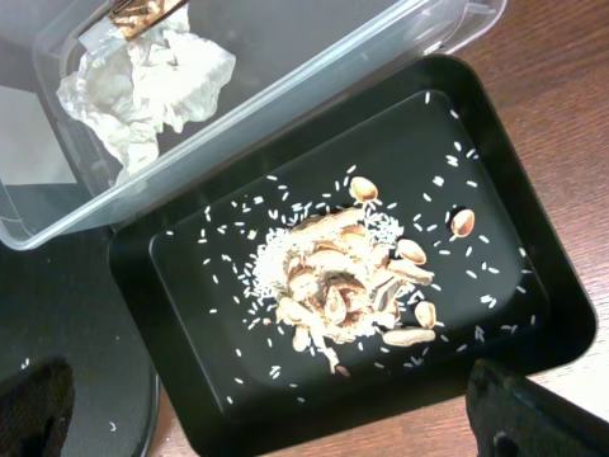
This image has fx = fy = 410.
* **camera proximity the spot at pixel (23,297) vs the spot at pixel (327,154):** The spot at pixel (327,154)
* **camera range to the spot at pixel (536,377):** 27.6 cm
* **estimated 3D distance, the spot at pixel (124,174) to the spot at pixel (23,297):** 17.8 cm
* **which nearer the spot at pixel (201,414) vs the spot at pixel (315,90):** The spot at pixel (315,90)
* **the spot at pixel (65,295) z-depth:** 35.2 cm
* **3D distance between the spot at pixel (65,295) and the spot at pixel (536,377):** 37.3 cm
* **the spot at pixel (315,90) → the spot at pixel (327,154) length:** 7.0 cm
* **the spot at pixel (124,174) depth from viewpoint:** 30.2 cm
